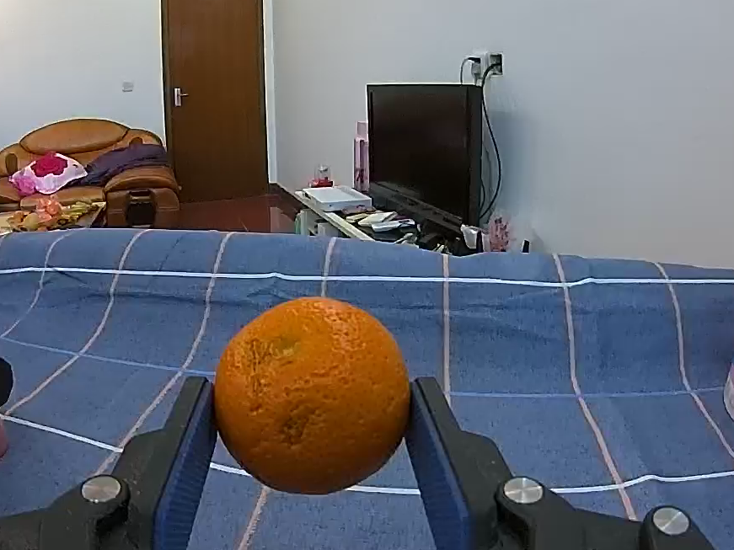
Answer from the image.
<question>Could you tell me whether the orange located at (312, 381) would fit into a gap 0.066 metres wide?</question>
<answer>yes</answer>
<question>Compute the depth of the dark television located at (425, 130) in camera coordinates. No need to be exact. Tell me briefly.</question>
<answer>About 1.74 metres.</answer>
